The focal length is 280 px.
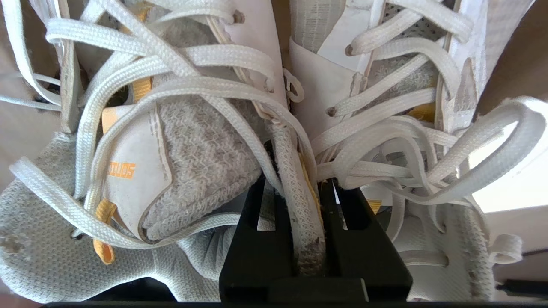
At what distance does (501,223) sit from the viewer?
49.7 cm

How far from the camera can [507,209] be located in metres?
0.458

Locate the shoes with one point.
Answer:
(299, 214)
